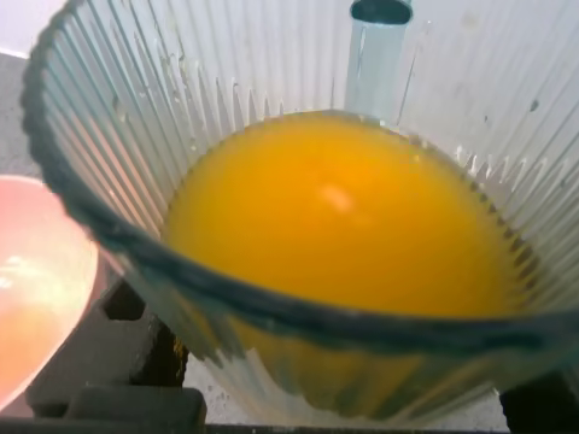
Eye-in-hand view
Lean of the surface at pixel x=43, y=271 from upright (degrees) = 34
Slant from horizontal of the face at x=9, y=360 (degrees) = 4
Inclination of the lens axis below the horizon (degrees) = 51
